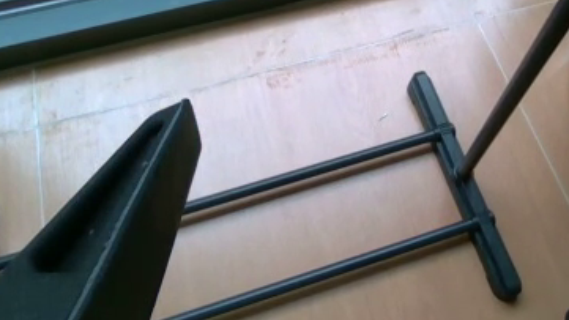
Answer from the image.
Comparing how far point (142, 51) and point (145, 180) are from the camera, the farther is point (142, 51).
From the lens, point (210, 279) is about 28 cm away.
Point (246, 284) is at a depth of 28 cm.
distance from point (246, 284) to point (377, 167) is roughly 10 cm
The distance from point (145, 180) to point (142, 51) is 22 cm.
